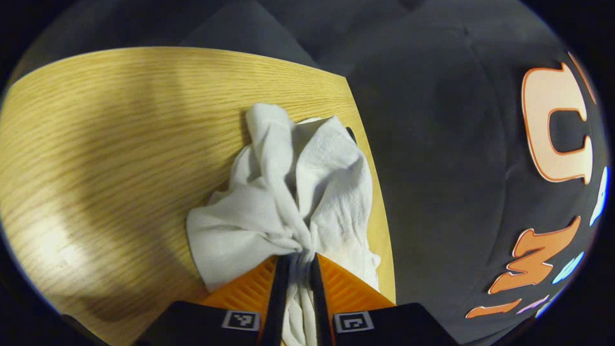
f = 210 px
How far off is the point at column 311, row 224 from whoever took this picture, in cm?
14.1 centimeters
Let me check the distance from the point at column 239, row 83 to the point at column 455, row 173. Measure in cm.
45.2 centimeters
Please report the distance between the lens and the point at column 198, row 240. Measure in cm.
9.0 centimeters
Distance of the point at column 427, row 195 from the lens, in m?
0.430 meters
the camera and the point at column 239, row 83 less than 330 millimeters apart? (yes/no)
yes
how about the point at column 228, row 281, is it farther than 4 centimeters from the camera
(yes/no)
yes
